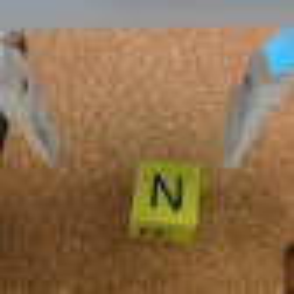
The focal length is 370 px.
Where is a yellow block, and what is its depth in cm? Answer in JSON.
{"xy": [166, 201], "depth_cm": 19.2}
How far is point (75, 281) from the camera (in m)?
0.202
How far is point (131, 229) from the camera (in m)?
0.202
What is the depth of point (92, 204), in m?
0.224
